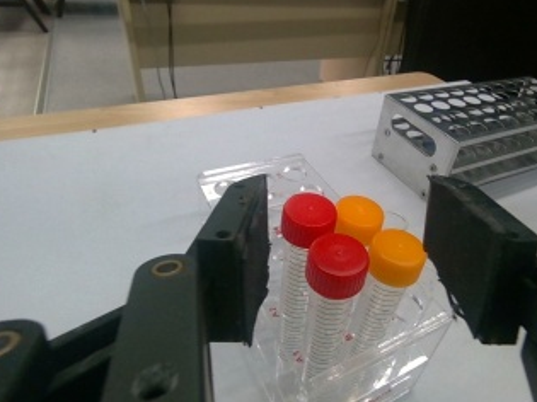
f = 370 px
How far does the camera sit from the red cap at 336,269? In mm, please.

About 118 millimeters.

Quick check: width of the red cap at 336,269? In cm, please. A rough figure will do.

Looks like 2 centimeters.

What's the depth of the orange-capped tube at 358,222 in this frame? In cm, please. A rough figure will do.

The depth is 15 centimeters.

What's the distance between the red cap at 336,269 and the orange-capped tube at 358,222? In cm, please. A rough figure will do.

Roughly 3 centimeters.

